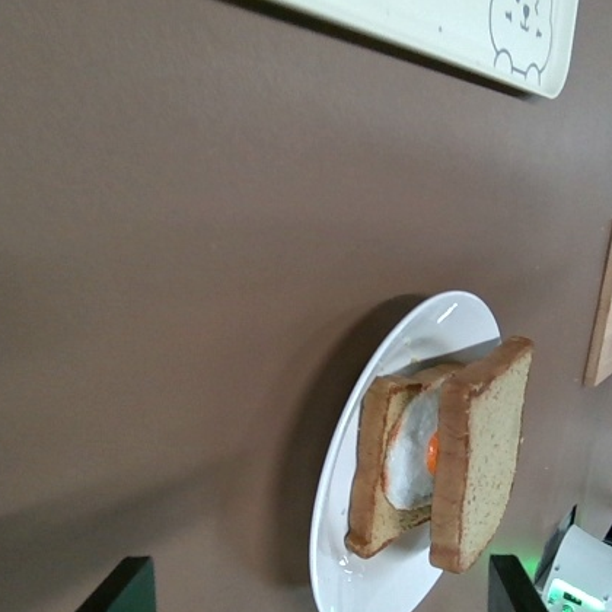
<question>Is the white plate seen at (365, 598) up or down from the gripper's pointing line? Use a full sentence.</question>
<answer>For pointing at the white plate seen at (365, 598), the required vertical shift in the gripper's own frame is down.</answer>
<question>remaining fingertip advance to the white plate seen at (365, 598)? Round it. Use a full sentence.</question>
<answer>Along the gripper's pointing direction, the white plate seen at (365, 598) lies ahead of the fingertips by 18 centimeters.</answer>
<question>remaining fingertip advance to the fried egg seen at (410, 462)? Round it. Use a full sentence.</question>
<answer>Along the gripper's pointing direction, the fried egg seen at (410, 462) lies ahead of the fingertips by 17 centimeters.</answer>
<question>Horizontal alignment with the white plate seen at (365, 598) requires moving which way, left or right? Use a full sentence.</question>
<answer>Compared with the jaws, the white plate seen at (365, 598) is off to the right.</answer>
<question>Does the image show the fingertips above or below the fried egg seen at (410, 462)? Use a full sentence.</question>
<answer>In the image, the fingertips are below the fried egg seen at (410, 462).</answer>
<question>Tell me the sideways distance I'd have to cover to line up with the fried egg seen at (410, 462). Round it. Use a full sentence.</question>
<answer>The side-to-side move that centers the gripper on the fried egg seen at (410, 462) is 4 centimeters to the right.</answer>
